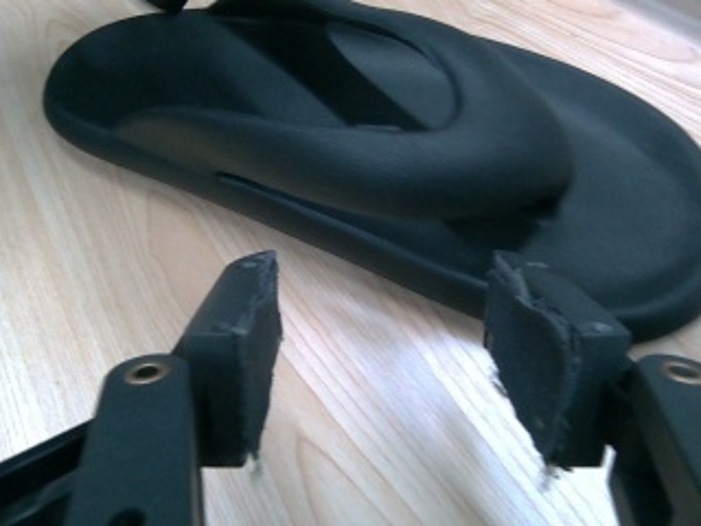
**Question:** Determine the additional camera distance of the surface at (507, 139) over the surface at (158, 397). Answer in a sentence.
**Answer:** From the viewpoint, the surface at (507, 139) is farther than the surface at (158, 397) by approximately 4.7 centimetres.

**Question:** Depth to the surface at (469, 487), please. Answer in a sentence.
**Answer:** The camera sees the surface at (469, 487) at a depth of 13.6 centimetres.

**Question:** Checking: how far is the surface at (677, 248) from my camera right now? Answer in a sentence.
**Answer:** Seen from the camera, the surface at (677, 248) lies at a depth of 14.2 centimetres.

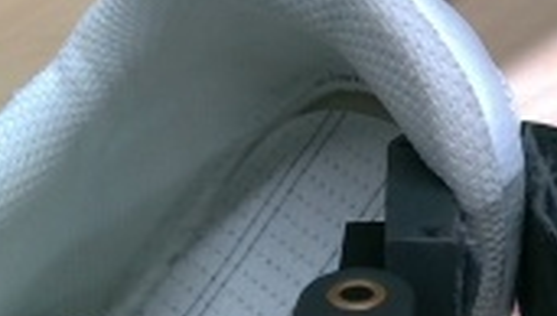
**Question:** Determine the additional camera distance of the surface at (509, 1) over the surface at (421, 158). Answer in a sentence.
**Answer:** From the viewpoint, the surface at (509, 1) is farther than the surface at (421, 158) by approximately 14.2 centimetres.

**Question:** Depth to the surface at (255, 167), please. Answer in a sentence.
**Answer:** The camera sees the surface at (255, 167) at a depth of 17.3 centimetres.

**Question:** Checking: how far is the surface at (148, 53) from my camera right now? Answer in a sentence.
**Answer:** Seen from the camera, the surface at (148, 53) lies at a depth of 12.7 centimetres.

